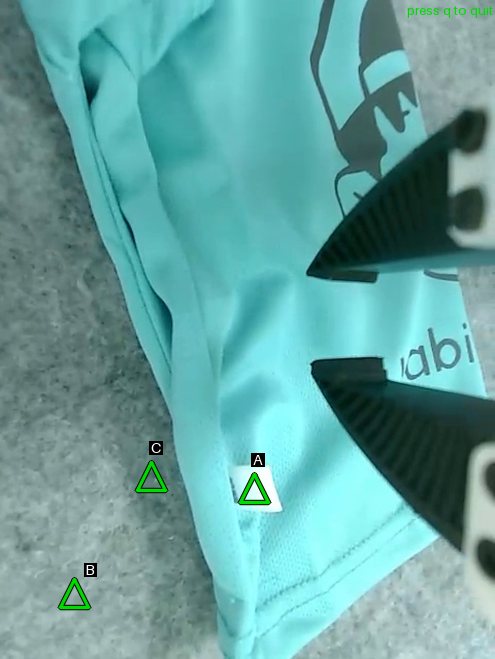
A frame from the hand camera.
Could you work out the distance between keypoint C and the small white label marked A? Roughly 39 mm.
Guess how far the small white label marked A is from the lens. Approximately 122 mm.
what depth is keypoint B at Close to 133 mm.
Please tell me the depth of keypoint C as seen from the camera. Looks like 144 mm.
